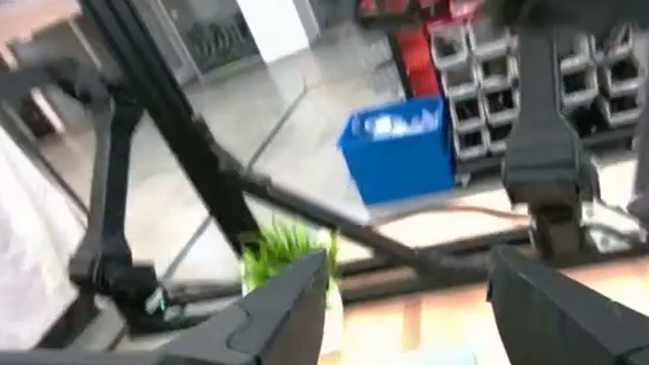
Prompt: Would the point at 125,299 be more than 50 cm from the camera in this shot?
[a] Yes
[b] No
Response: [a]

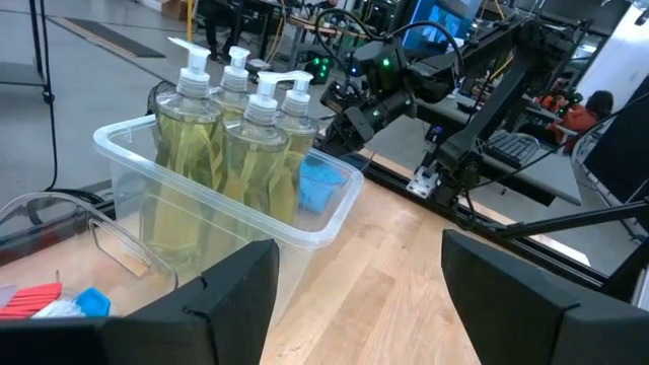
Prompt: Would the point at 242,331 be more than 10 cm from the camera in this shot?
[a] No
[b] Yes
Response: [a]

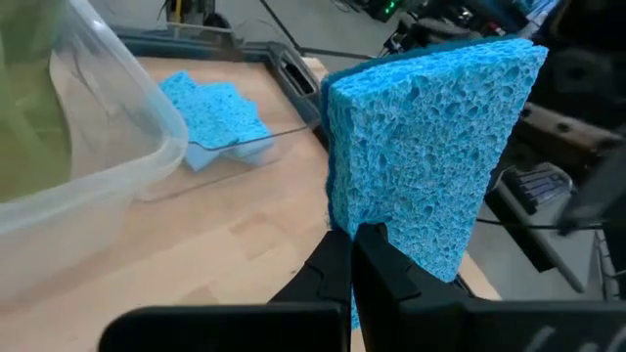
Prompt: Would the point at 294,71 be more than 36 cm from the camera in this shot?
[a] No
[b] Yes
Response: [b]

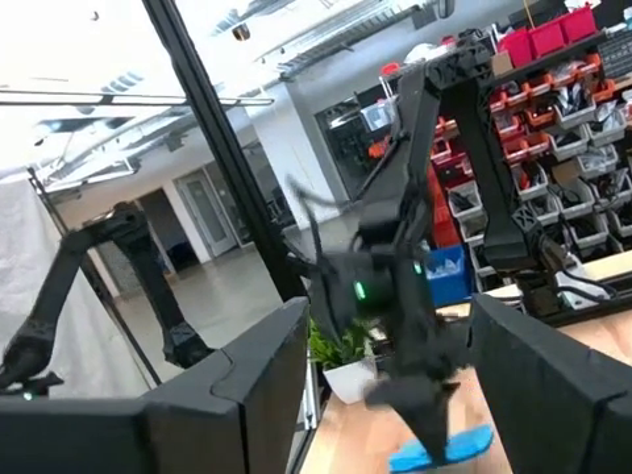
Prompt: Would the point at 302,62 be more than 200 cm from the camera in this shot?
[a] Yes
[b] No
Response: [a]

